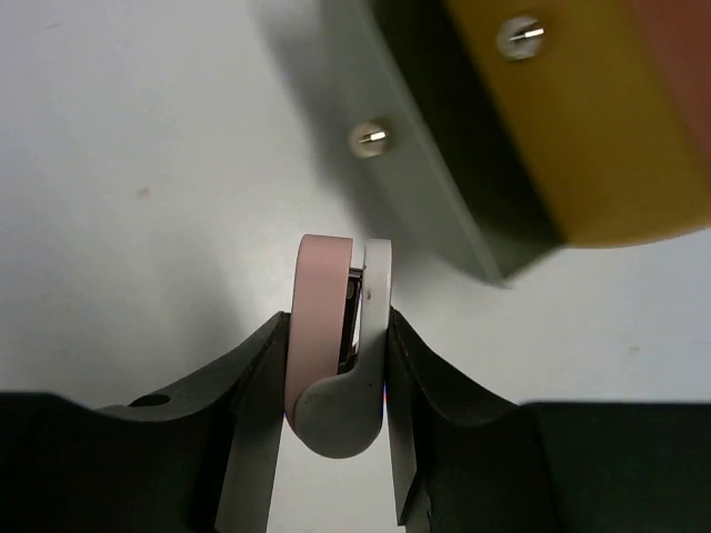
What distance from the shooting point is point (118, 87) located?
0.897 ft

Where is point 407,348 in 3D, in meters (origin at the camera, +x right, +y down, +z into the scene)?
(0.013, 0.019, 0.109)

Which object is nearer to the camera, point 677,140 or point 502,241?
point 677,140

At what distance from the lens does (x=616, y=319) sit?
38.1 cm

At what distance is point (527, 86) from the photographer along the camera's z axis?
8.42 inches

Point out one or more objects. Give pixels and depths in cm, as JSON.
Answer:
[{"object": "small white-pink eraser", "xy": [317, 301], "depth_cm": 12.4}]

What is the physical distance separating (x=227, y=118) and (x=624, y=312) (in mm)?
368

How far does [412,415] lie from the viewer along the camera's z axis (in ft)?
0.25

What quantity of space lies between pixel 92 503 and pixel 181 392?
0.04 meters

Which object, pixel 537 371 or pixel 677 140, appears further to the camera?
pixel 537 371

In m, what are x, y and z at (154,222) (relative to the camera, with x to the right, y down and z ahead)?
(-0.125, -0.032, 0.270)

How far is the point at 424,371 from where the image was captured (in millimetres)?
94

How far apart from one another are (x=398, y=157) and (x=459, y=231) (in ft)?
0.18

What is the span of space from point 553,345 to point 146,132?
0.34m

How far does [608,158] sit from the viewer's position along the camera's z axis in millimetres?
197

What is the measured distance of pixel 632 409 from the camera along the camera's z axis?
0.03m

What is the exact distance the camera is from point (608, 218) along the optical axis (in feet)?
0.70
